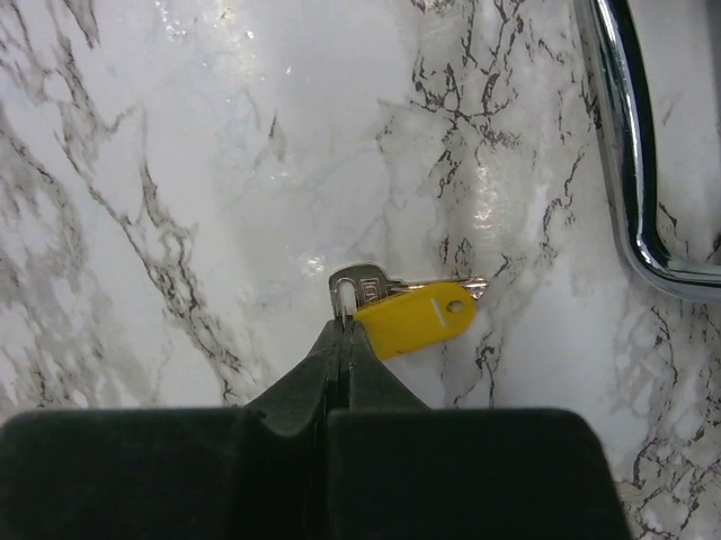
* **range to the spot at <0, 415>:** 20.0 centimeters
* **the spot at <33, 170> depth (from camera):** 16.0 centimeters
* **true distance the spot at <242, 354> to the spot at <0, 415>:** 12.7 centimeters
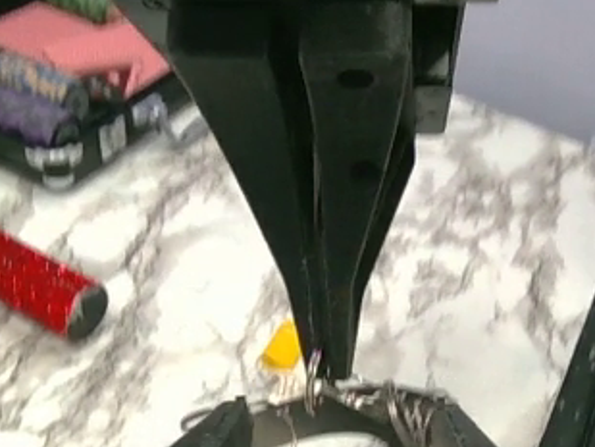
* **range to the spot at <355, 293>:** 23.2 centimeters
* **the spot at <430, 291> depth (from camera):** 55.1 centimeters
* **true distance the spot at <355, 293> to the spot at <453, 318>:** 31.7 centimeters
